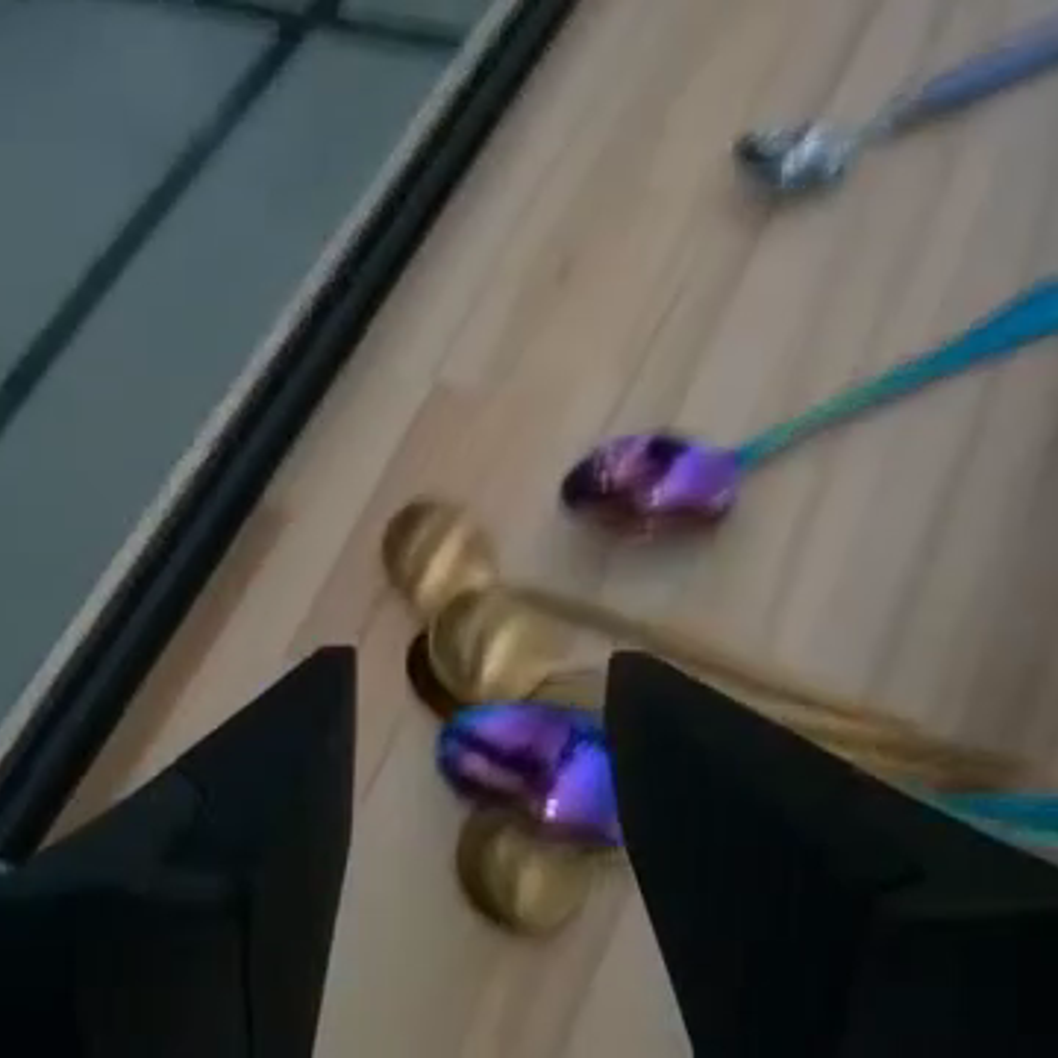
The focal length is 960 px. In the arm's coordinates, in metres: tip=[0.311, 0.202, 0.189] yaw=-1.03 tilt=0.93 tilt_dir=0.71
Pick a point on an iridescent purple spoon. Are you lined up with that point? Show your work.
Iridescent purple spoon: pixel (656, 480)
Where the gripper would land if lowered straight down: (605, 960)
Gap right in the picture ≈ 0.034 m
Gap up in the picture ≈ 0.140 m
Picture right, in the arm's axes = (cos(yaw), sin(yaw)) = (cos(-1.03), sin(-1.03)) = (0.515, -0.857)
Picture up, in the arm's axes = (-sin(yaw), cos(yaw)) = (0.857, 0.515)
Move = gap right × picture right + gap up × picture up = 0.034 × (0.515, -0.857) + 0.140 × (0.857, 0.515) = (0.137, 0.043) m
New position = tip + move = (0.311, 0.202) + (0.137, 0.043) = (0.448, 0.245) m
Length of the move = √(0.137² + 0.043²) = 0.144 m
Lined up (within 0.02 m)? 0.144 ≥ 0.02, so no
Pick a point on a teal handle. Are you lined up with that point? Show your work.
Teal handle: pixel (1047, 310)
Where the gripper would land if lowered straight down: (605, 960)
Gap right in the picture ≈ 0.179 m
Gap up in the picture ≈ 0.205 m
Picture right, in the arm's axes = (cos(yaw), sin(yaw)) = (cos(-1.03), sin(-1.03)) = (0.515, -0.857)
Picture up, in the arm's axes = (-sin(yaw), cos(yaw)) = (0.857, 0.515)
Move = gap right × picture right + gap up × picture up = 0.179 × (0.515, -0.857) + 0.205 × (0.857, 0.515) = (0.268, -0.048) m
New position = tip + move = (0.311, 0.202) + (0.268, -0.048) = (0.579, 0.154) m
Length of the move = √(0.268² + (-0.048)²) = 0.272 m
Lined up (within 0.02 m)? 0.272 ≥ 0.02, so no
